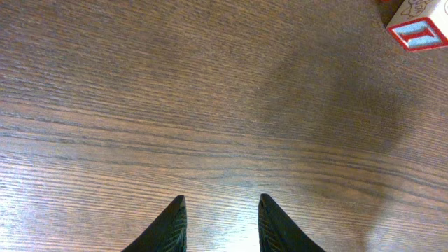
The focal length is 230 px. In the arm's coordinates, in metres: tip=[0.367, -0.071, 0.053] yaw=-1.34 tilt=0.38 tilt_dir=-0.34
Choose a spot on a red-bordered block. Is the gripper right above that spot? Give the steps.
Red-bordered block: pixel (417, 33)
Where the gripper would land: (203, 163)
Gap right in the picture ≈ 0.149 m
Gap up in the picture ≈ 0.090 m
Picture right, in the arm's axes = (cos(yaw), sin(yaw)) = (cos(-1.34), sin(-1.34)) = (0.229, -0.973)
Picture up, in the arm's axes = (-sin(yaw), cos(yaw)) = (0.973, 0.229)
Move = gap right × picture right + gap up × picture up = 0.149 × (0.229, -0.973) + 0.090 × (0.973, 0.229) = (0.122, -0.124) m
Target = tip + move = (0.367, -0.071) + (0.122, -0.124) = (0.489, -0.195) m
Distance to move = √(0.122² + (-0.124)²) = 0.174 m
Lined up (within 0.02 m)? 0.174 ≥ 0.02, so no
